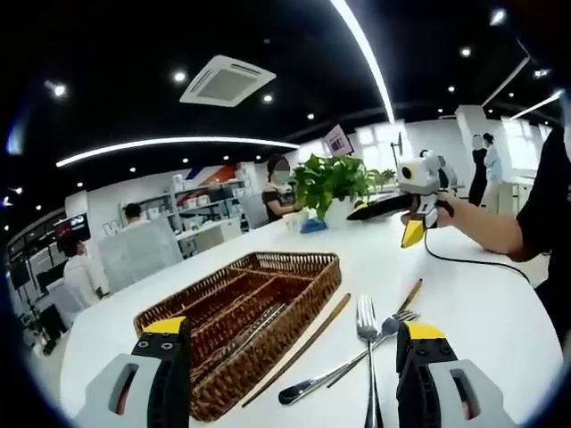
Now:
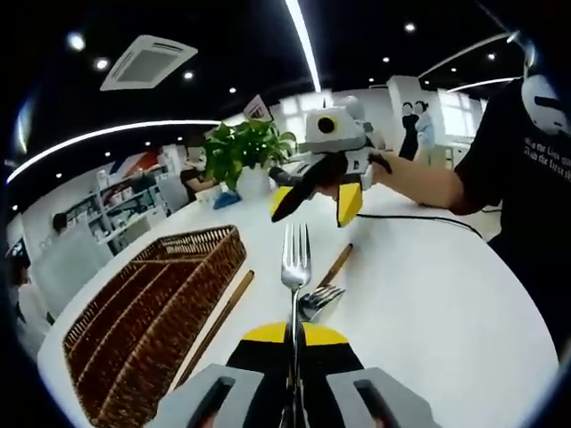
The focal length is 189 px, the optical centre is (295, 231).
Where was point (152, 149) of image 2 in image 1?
[230, 163]
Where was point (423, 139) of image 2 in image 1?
[491, 175]
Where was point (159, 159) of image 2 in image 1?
[236, 174]
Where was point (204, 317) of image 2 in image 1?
[307, 325]
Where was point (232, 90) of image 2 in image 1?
[310, 116]
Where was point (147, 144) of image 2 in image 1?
[225, 158]
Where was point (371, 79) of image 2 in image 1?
[440, 110]
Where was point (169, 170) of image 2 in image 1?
[247, 186]
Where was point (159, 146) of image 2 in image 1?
[237, 162]
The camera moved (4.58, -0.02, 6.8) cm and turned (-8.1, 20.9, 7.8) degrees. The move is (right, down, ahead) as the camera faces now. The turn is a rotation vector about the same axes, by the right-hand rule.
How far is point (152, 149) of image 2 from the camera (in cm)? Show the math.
Same point in image 1: (230, 163)
Lens distortion: too large to triangulate
Depth by eye ≈ 359.9 cm
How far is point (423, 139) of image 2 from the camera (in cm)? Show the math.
Same point in image 1: (491, 175)
Lens distortion: too large to triangulate
Depth by eye ≈ 222.7 cm
